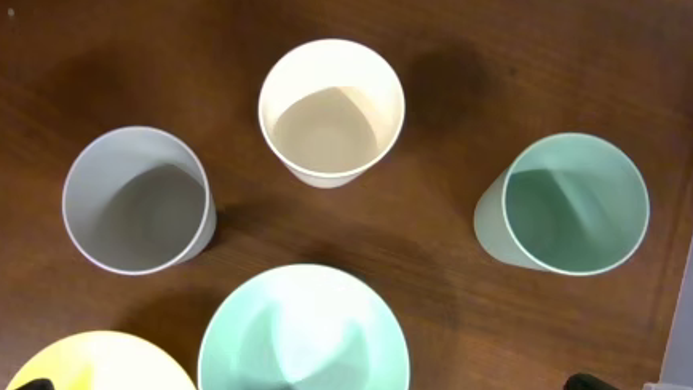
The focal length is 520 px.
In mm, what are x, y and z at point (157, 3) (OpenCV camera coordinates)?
(-138, -139, 376)

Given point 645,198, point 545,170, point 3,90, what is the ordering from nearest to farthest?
point 645,198 < point 545,170 < point 3,90

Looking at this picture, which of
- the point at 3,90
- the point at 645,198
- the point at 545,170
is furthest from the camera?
the point at 3,90

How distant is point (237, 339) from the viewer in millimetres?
324

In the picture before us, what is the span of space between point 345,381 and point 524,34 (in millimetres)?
275

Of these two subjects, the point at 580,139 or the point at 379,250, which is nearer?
the point at 580,139

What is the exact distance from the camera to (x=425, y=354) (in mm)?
341

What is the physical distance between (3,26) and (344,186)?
0.273 m

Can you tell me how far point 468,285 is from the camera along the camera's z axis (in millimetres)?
351

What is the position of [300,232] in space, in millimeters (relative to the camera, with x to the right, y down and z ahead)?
(-31, 26, 351)

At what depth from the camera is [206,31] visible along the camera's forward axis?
374 mm

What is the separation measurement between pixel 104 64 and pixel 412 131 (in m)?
0.224

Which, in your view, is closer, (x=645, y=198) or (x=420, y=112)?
(x=645, y=198)

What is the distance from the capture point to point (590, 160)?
0.302 metres

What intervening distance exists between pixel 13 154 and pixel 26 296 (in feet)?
0.327

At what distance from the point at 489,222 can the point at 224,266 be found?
17.2 centimetres

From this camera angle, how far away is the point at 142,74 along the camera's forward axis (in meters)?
0.366

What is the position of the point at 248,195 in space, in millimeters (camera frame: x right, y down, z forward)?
(-68, 1, 353)

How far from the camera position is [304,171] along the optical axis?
0.284 meters

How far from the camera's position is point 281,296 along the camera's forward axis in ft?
1.091

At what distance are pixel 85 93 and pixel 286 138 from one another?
14.8cm

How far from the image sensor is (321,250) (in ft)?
1.147

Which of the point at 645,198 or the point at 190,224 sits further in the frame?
the point at 190,224
